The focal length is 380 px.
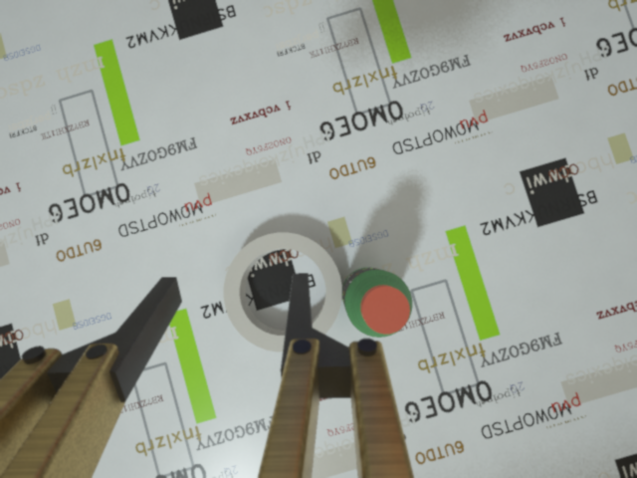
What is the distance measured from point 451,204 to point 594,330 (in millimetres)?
172

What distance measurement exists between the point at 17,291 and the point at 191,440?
21.9cm

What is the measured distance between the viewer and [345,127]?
1.195ft

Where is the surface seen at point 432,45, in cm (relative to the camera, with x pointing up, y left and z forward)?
(18.5, -10.9, 36.6)

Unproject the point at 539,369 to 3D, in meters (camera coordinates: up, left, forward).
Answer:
(-0.119, -0.202, 0.348)

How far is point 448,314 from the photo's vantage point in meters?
0.353

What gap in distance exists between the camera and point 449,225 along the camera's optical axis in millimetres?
357

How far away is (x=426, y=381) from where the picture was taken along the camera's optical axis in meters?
0.351

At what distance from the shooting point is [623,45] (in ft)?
1.183

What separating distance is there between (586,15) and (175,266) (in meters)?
0.457

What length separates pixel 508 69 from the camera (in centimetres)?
36.3

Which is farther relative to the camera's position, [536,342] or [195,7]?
[195,7]

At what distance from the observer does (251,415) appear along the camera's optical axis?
0.353 m

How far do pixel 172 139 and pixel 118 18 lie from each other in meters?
0.134

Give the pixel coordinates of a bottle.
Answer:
[376,302]

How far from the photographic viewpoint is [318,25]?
37.0 cm
